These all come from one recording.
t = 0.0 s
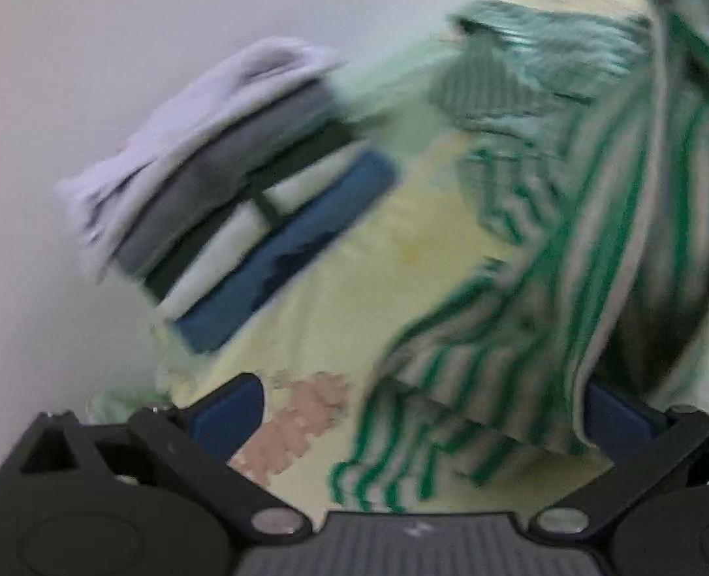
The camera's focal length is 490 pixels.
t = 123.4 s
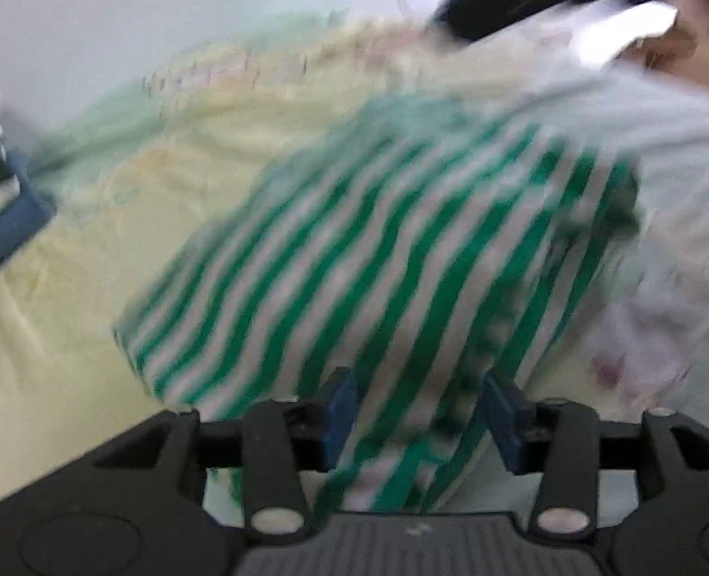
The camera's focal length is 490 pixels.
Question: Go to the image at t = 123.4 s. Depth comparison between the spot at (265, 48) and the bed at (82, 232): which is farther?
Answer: The spot at (265, 48) sits farther back.

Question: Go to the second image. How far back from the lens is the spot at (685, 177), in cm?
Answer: Roughly 28.6 cm from the viewpoint.

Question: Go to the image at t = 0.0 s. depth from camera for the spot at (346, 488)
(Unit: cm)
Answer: 26.6 cm.

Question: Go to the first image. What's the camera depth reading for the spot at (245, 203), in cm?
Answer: Estimated at 36.3 cm.

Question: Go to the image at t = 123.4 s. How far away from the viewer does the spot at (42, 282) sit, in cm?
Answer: Maybe 35.3 cm.

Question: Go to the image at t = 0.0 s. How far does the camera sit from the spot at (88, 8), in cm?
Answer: Looks like 40.6 cm.

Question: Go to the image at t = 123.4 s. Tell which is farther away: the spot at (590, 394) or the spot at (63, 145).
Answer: The spot at (63, 145) is the more distant one.

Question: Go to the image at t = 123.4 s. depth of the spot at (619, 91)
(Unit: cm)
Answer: The depth is 37.7 cm.

